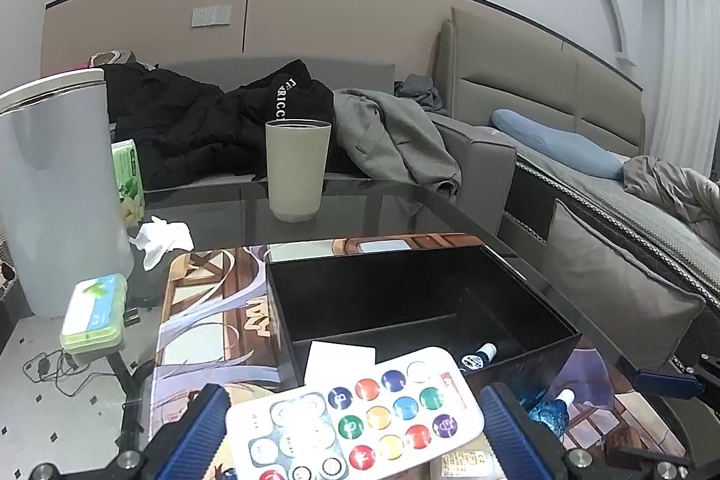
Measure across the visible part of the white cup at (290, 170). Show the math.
Real size ~ 7.3 cm
Endpoints: (267, 170), (324, 170)
Size in the image = 324 - 267 = 57 px
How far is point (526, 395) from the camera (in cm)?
19.8
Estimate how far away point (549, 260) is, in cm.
74.9
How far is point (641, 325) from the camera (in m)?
0.478
